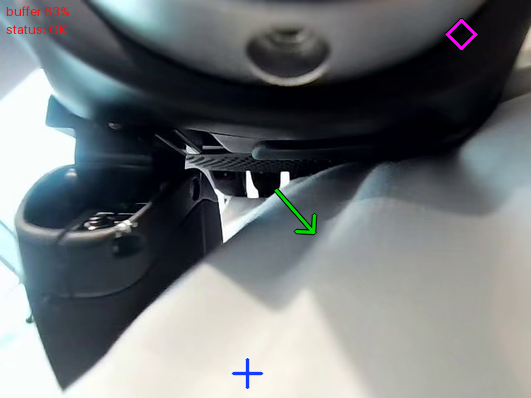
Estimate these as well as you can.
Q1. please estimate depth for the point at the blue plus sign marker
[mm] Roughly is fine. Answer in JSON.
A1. {"answer_mm": 40}

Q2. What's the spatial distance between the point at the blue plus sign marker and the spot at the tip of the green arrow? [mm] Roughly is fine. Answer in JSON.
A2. {"answer_mm": 32}

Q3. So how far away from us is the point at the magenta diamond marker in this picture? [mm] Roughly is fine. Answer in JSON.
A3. {"answer_mm": 44}

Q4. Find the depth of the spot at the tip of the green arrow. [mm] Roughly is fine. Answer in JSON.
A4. {"answer_mm": 61}

